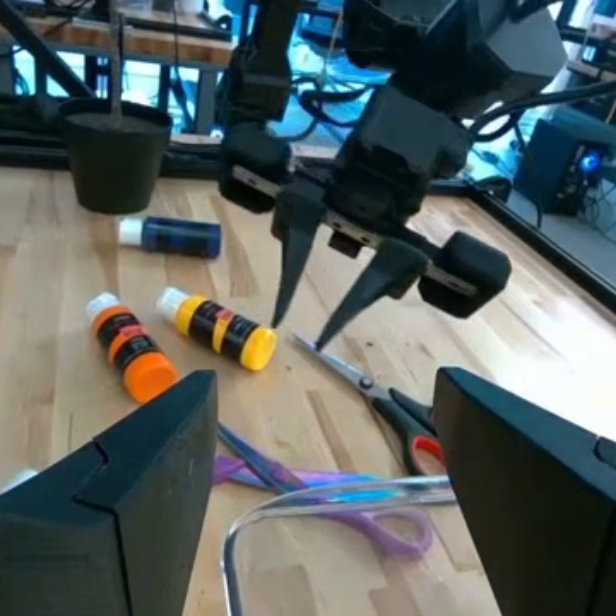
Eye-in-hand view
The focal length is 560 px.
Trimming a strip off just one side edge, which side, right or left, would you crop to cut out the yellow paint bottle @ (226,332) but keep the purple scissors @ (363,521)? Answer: Left
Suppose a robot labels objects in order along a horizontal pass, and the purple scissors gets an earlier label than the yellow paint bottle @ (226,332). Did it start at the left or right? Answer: Right
